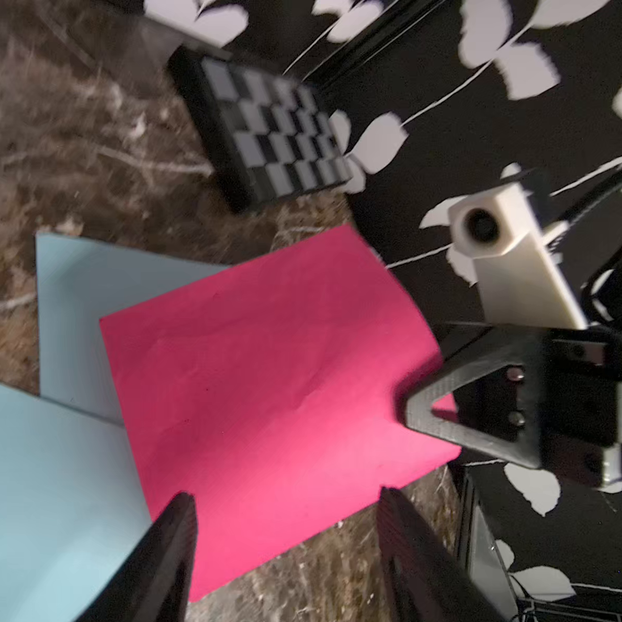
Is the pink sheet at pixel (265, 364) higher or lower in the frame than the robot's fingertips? higher
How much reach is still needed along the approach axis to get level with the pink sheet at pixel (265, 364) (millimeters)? 66 mm
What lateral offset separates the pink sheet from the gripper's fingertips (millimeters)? left 8 mm
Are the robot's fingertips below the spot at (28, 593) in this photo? no
